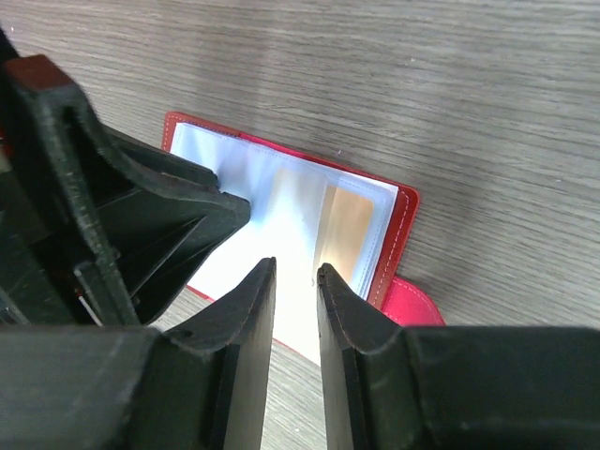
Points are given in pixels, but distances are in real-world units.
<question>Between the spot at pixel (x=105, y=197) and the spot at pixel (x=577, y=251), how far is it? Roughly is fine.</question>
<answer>161 millimetres</answer>
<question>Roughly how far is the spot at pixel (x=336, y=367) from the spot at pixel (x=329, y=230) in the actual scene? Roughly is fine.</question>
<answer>114 millimetres</answer>
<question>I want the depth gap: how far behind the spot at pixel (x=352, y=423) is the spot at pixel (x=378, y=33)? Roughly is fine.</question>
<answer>88 millimetres</answer>
